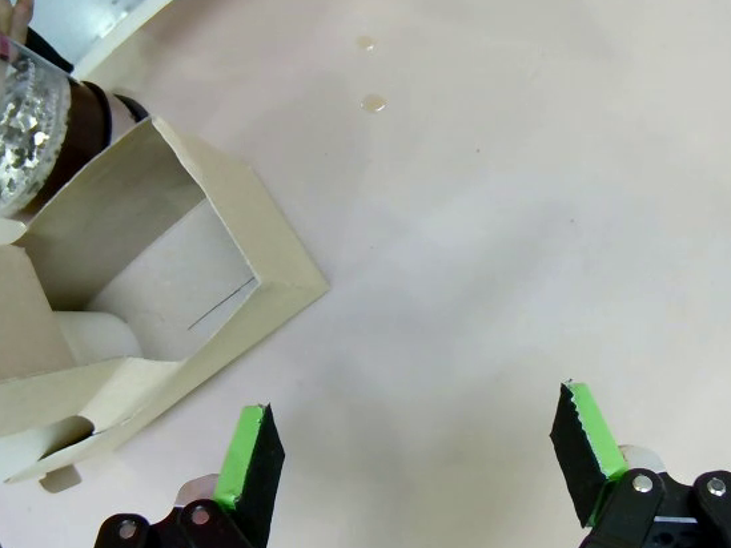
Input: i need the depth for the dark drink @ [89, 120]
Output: around 8.5 inches
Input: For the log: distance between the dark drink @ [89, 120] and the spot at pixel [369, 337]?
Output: around 7.4 inches
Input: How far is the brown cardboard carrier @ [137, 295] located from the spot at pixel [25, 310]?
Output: around 4.5 inches
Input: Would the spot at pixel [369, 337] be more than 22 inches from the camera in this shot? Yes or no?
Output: no
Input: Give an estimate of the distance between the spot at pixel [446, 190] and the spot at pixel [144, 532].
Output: around 8.1 inches
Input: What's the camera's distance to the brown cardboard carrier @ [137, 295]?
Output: around 10.8 inches
